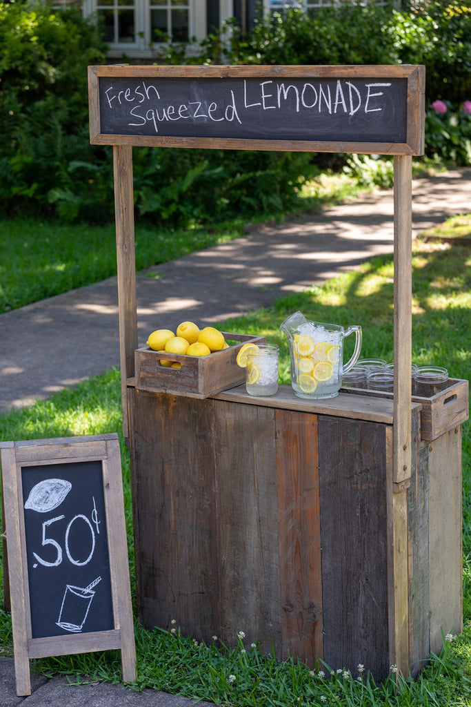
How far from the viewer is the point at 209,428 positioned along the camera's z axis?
114 inches

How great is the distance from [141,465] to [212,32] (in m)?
11.8

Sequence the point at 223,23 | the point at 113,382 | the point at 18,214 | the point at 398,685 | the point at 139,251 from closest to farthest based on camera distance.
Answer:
the point at 398,685 < the point at 113,382 < the point at 139,251 < the point at 18,214 < the point at 223,23

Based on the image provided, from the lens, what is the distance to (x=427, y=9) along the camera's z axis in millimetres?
15039

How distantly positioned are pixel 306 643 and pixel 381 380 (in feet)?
2.96

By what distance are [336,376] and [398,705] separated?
101 cm

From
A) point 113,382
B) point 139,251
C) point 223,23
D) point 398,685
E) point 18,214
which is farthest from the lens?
point 223,23

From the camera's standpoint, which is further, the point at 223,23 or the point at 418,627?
the point at 223,23

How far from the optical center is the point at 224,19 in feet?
44.5

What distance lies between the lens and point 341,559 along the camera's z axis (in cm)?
272

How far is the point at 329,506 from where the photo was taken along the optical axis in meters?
2.71

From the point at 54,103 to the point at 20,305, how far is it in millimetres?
4671

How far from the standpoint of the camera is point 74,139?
10.6m

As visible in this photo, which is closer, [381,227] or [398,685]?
[398,685]

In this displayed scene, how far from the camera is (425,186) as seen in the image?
12258mm

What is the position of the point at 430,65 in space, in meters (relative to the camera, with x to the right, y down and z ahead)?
(3.22, -4.74, 14.32)

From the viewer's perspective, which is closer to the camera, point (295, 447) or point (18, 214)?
point (295, 447)

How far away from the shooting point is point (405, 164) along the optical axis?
2.39 m

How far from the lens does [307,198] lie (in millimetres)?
11289

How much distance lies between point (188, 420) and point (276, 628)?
76 centimetres

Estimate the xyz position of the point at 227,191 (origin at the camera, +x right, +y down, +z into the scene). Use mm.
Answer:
(-92, -1963, 10539)

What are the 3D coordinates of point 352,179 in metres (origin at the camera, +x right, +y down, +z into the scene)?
(1.72, -2.54, 12.73)

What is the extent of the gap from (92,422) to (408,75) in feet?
9.76
